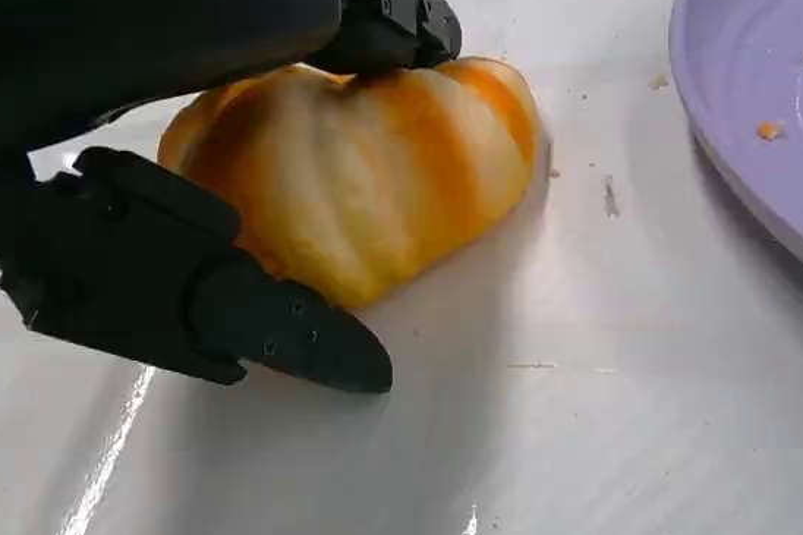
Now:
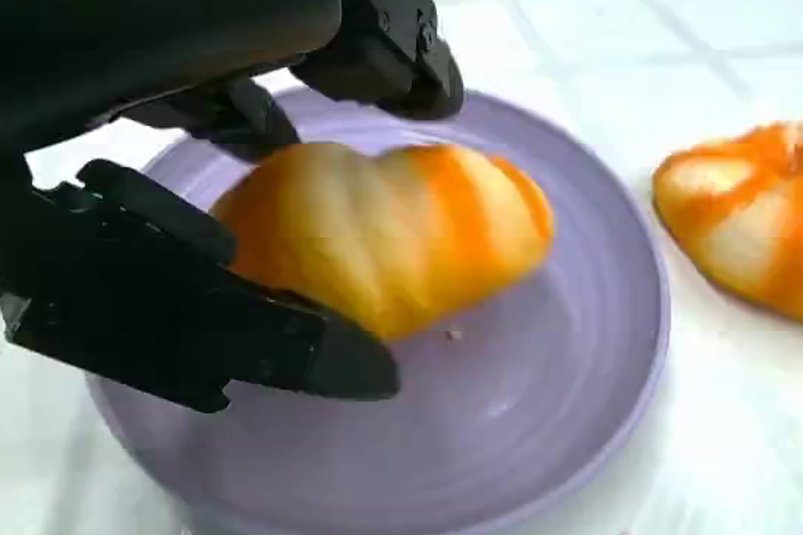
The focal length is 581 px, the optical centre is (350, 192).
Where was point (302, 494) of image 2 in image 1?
out of view
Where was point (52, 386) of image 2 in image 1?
[626, 267]
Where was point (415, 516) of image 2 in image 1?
out of view
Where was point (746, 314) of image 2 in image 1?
out of view
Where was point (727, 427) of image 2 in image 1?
out of view
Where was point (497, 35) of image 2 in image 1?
out of view
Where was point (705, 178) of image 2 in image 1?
out of view
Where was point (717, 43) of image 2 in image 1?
out of view
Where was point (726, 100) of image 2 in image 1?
out of view
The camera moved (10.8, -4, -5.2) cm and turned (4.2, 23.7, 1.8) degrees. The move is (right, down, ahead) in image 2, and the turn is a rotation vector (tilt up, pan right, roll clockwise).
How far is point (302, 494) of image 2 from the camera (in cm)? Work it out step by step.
In image 1: out of view, so can't triangulate
Depth ≈ 15.9 cm
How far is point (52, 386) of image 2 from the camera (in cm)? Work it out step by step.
In image 1: (626, 267)
Lens distortion: small
Without the rotation = (626, 267) rotated by (-4.2, -23.7, -1.8) degrees = (371, 297)
Shift in x = 371 − 52 = 319 px
Pixels from centre = 371 − 350 = 21 px
Depth = (focal length × move right − pixels from centre × move ahead) ÷ shift = (581 × 10.8 − 21 × (-5.2)) ÷ 319 = (6274.8 − (-109.2)) ÷ 319 = 6384 ÷ 319 = 20.0 cm
